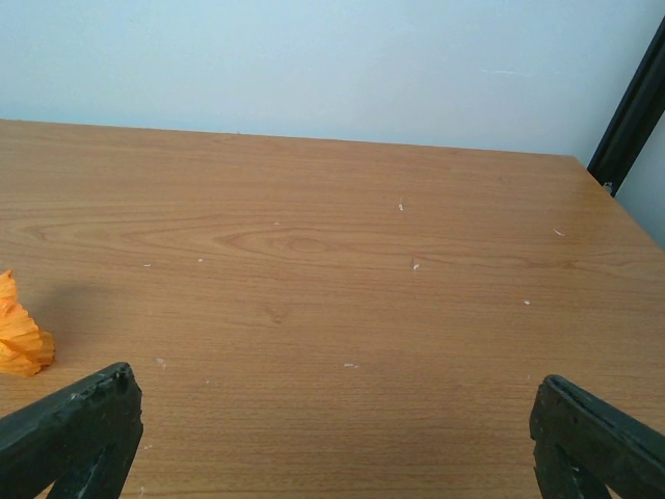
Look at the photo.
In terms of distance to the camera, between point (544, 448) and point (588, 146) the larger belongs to point (588, 146).
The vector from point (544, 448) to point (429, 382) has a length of 5 inches.
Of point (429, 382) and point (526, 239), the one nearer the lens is point (429, 382).
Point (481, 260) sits 12 inches from the camera.
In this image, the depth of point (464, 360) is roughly 9 inches.
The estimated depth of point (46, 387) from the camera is 8 inches.
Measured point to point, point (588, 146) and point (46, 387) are 21 inches apart.
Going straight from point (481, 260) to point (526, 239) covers 2 inches.
